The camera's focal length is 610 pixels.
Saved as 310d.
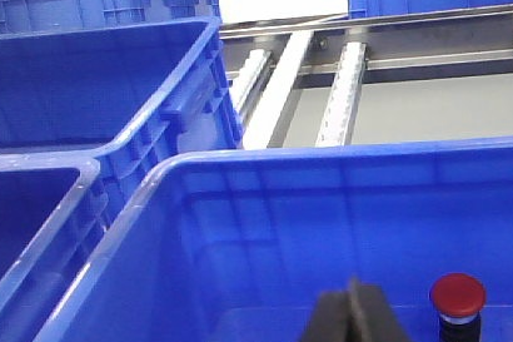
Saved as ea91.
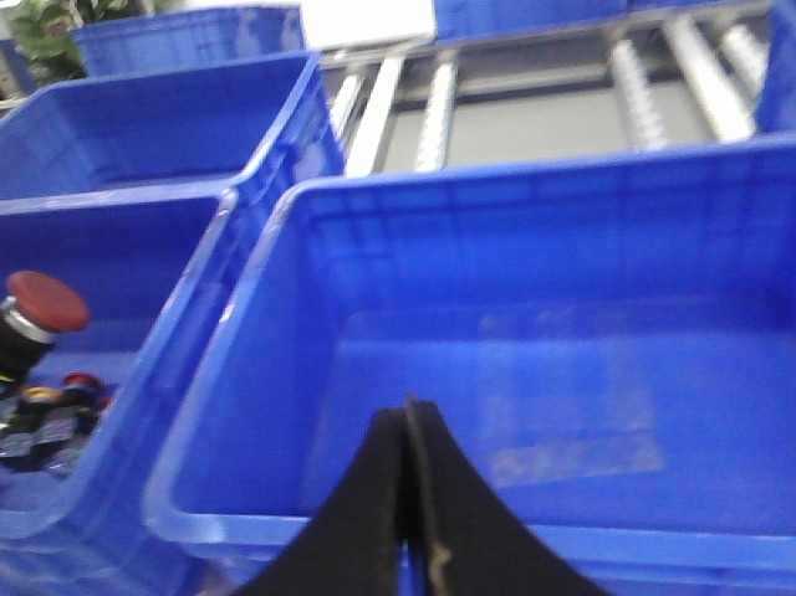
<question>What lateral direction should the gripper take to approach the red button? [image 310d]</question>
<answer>Right.</answer>
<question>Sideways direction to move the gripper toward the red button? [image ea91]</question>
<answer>Left.</answer>
